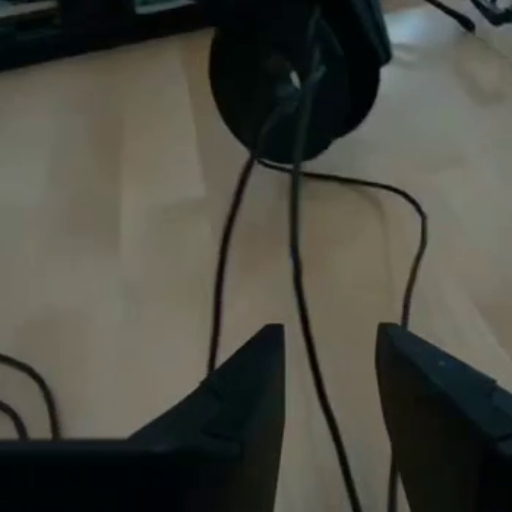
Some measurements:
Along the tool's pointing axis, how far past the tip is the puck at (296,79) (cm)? Roughly 10 cm
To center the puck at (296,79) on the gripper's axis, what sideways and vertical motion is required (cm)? 1 cm to the left, then 6 cm up
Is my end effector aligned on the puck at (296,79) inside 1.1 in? Nope
